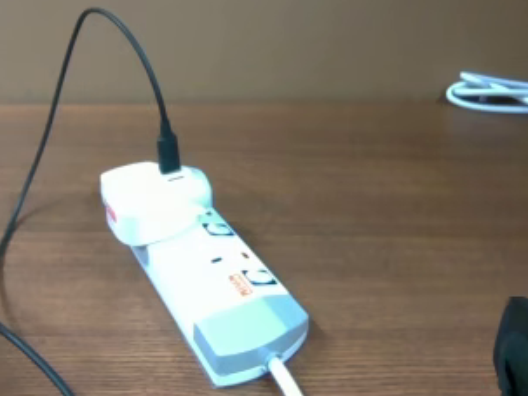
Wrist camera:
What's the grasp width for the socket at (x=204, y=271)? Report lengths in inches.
Roughly 2.6 inches
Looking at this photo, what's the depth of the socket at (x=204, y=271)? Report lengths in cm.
Roughly 35.0 centimetres
